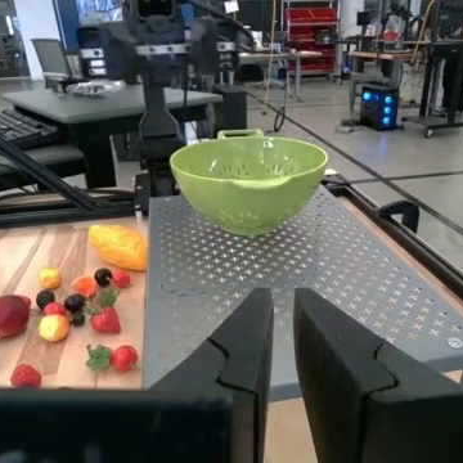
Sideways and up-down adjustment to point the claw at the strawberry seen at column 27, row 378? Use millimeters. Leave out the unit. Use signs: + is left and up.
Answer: +228, -226
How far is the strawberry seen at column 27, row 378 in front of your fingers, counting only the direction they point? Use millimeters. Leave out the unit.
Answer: 241
